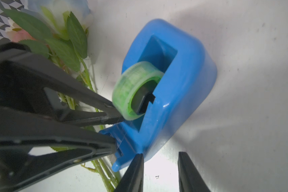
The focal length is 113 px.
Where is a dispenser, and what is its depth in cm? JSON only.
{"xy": [185, 77], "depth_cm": 6.7}
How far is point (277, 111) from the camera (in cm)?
7.8
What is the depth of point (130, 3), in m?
0.153
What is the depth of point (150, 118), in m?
0.082
